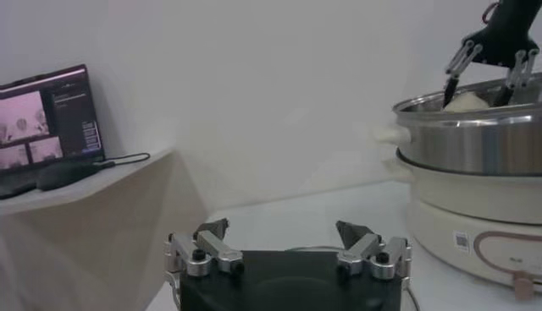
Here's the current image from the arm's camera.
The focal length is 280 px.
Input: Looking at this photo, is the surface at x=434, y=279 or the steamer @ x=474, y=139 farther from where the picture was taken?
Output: surface at x=434, y=279
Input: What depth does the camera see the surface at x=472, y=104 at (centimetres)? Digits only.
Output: 42.7
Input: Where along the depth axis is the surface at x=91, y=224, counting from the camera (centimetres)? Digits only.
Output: 84.5
